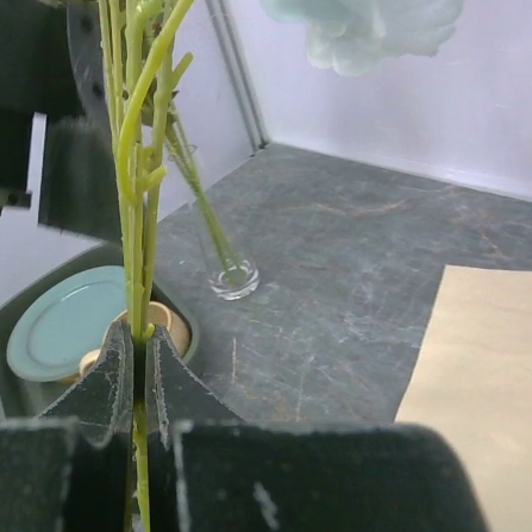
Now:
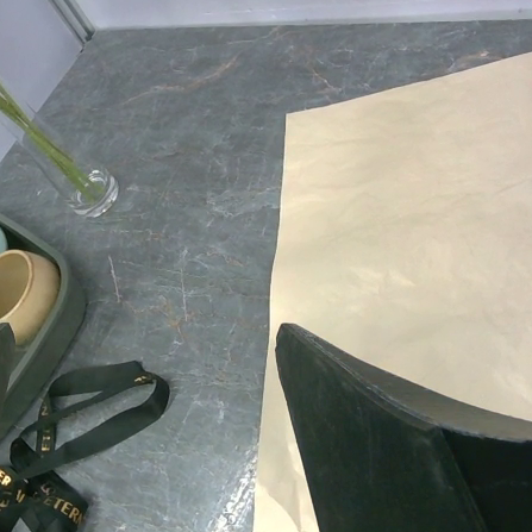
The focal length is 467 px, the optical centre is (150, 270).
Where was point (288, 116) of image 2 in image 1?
[447, 267]
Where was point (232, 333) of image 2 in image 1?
hidden
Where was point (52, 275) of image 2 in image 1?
[184, 336]
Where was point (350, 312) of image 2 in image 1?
[479, 475]
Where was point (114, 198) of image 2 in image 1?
[253, 288]
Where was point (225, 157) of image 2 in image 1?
[372, 286]
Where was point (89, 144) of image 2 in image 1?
[240, 235]
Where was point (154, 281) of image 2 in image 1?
[272, 375]
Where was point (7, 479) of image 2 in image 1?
hidden
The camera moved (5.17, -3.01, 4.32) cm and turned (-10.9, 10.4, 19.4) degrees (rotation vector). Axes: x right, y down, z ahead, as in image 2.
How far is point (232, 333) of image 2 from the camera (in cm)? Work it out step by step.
Match in image 1: hidden, so can't triangulate
Estimated depth ≈ 42.7 cm
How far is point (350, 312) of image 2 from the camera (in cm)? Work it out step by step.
Match in image 1: (479, 475)
Lens distortion: small
Without the rotation = (479, 475) rotated by (10.9, -10.4, -19.4) degrees = (384, 274)
Disparity in y = 274 - 312 = -38 px
Pixels from centre = 274 - 270 = 4 px
Depth = (focal length · move down - pixels from centre · move ahead) / disparity = (467 · (-3.01) - 4 · 4.32) / (-38) = (-1405.67 - 17.28) / (-38) = -1422.95 / (-38) = 37.4 cm
